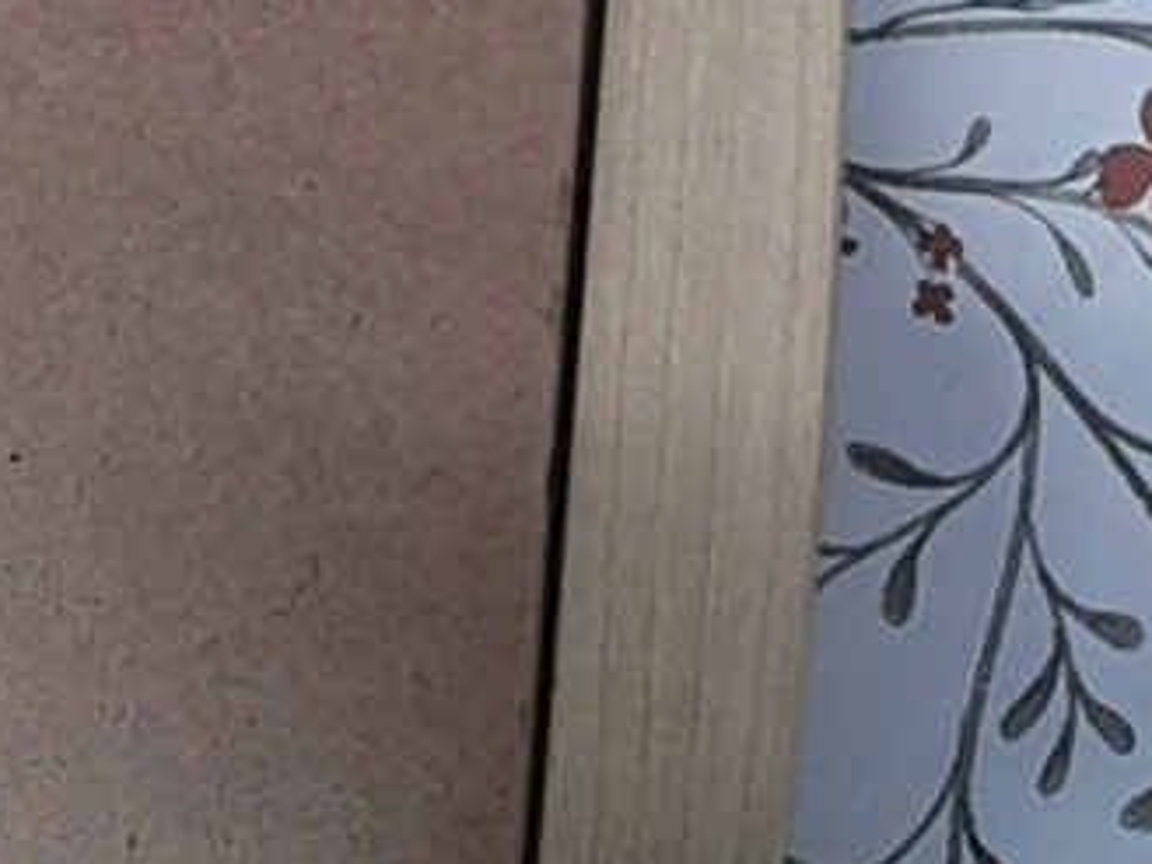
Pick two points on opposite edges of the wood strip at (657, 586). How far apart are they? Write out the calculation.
Physical size ≈ 1.8 cm
Opposite edges: (563, 578), (807, 599)
Size in pixels = √((807 − 563)² + (599 − 578)²) = 245 px
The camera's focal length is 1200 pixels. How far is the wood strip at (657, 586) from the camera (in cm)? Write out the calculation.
Depth = focal length × physical size / size in pixels = 1200 × 1.8 / 245 = 8.8 cm
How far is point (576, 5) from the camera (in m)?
0.089
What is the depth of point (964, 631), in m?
0.103
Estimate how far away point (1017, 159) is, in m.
0.100
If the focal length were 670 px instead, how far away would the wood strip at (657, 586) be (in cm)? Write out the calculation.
Depth = focal length × physical size / size in pixels = 670 × 1.8 / 245 = 4.9 cm
